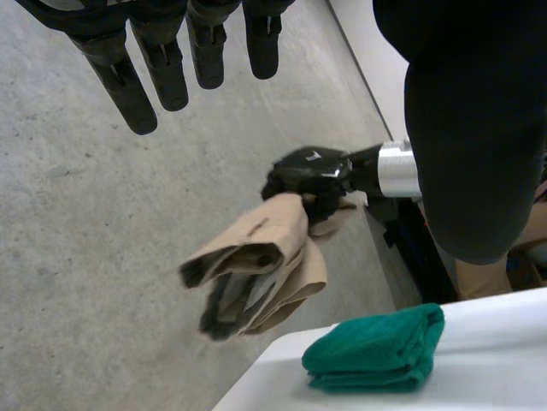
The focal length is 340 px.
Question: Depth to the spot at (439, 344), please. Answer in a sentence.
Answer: As far as I can tell, the spot at (439, 344) is 0.556 m from the camera.

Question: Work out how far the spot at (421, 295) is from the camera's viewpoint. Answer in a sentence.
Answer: The camera sees the spot at (421, 295) at a depth of 1.865 m.

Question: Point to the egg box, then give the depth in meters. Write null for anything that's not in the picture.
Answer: null

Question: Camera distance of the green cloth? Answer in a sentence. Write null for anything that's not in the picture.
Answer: The distance from the camera to the green cloth is 0.520 m.

